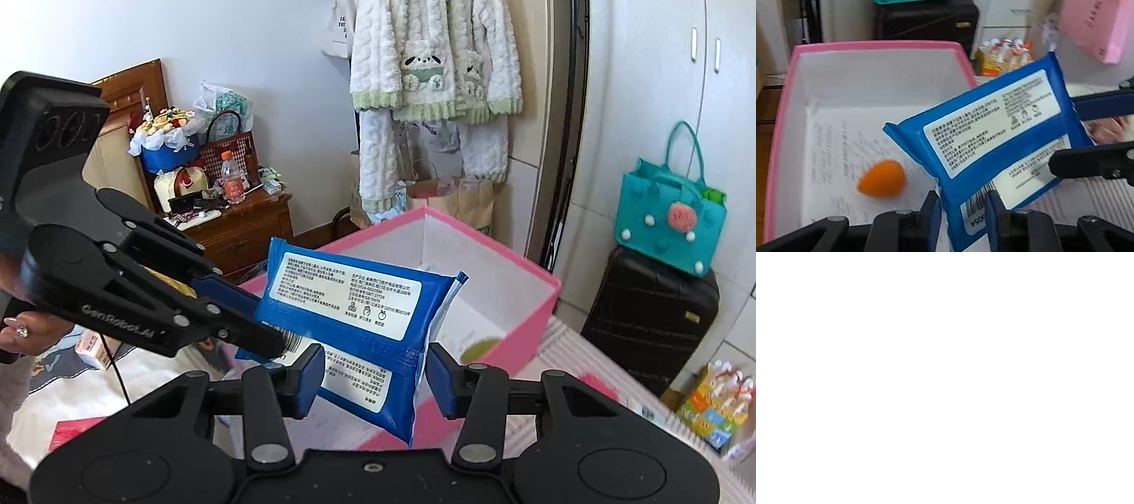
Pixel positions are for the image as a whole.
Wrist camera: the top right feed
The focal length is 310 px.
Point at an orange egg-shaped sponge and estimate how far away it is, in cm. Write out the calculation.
Position in the image: (882, 182)
Edge pixels: (859, 178), (906, 178)
Size in pixels = 906 − 859 = 47 px
Actual size ≈ 5.1 cm
Distance from the camera = focal length × actual size ÷ size in pixels = 310 × 5.1 ÷ 47 = 33.6 cm
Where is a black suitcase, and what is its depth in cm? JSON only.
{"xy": [927, 21], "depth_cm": 95.3}
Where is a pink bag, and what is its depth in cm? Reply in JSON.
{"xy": [1095, 19], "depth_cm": 101.4}
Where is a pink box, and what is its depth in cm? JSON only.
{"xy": [782, 119], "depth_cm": 25.2}
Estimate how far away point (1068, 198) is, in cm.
38.0
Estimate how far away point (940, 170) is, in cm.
15.2
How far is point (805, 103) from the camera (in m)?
0.368
